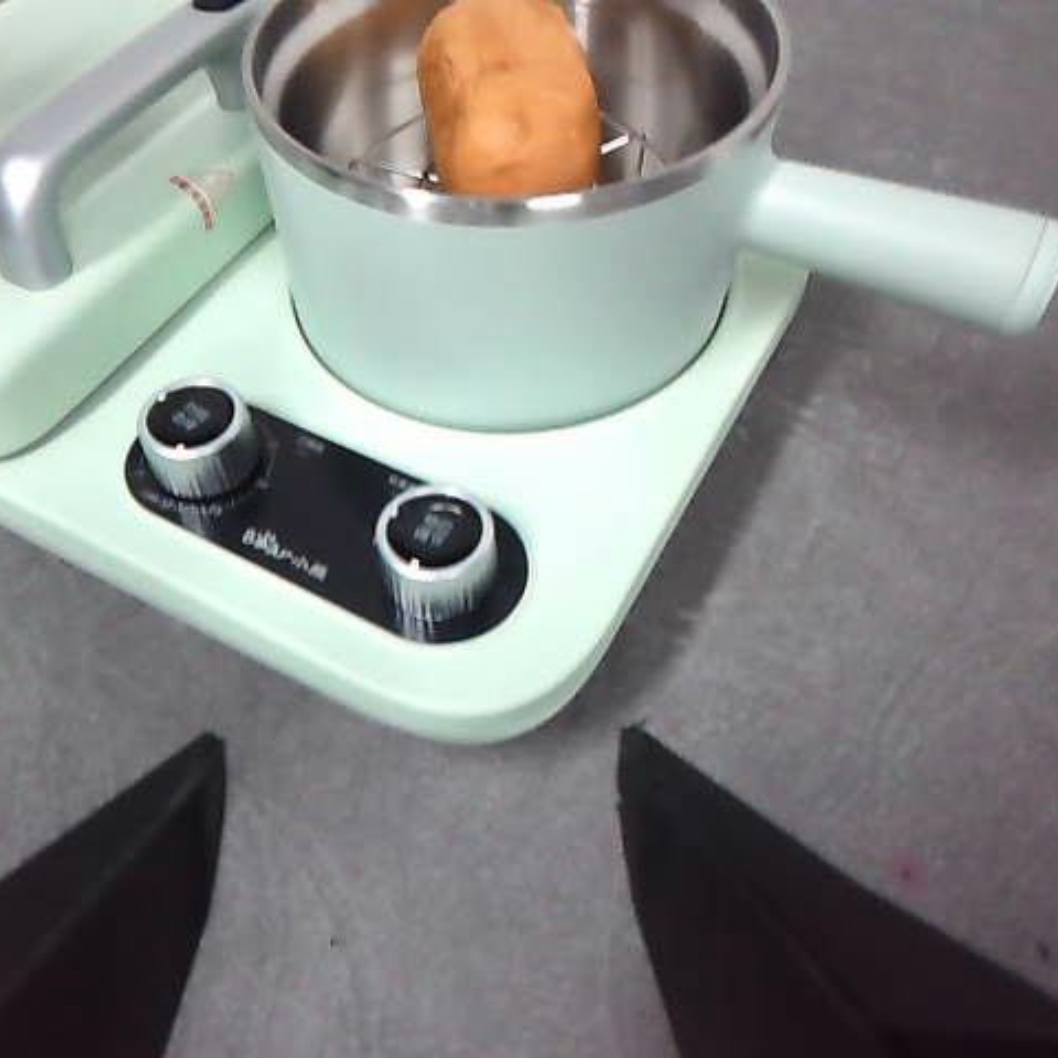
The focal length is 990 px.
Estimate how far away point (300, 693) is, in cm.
32.9
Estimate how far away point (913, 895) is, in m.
0.280
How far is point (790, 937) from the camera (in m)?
0.076
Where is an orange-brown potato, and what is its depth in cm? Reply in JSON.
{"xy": [510, 91], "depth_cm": 28.7}
